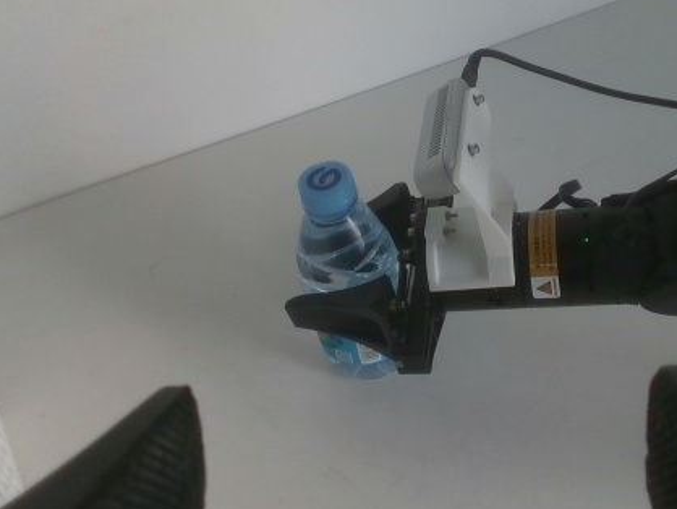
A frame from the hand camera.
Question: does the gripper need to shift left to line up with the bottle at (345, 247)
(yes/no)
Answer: Yes.

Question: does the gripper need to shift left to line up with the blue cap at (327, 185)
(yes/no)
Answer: Yes.

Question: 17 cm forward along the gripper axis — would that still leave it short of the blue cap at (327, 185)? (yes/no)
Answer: Yes.

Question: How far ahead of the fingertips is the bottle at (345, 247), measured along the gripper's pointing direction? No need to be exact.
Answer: About 28 cm.

